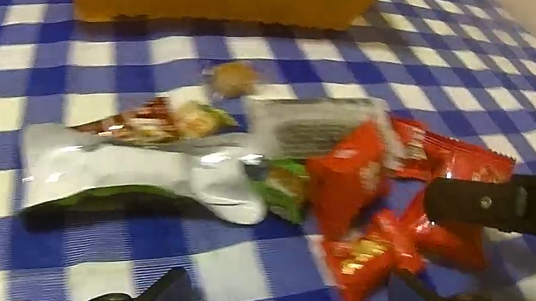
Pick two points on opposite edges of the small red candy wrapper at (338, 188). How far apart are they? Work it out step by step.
Actual size ≈ 4.1 cm
Endpoints: (313, 205), (383, 160)
Size in pixels = √((383 - 313)² + (205 - 160)²) = 83 px
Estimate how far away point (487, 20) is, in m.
0.492
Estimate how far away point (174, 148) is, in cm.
19.8
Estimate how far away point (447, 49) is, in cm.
39.6
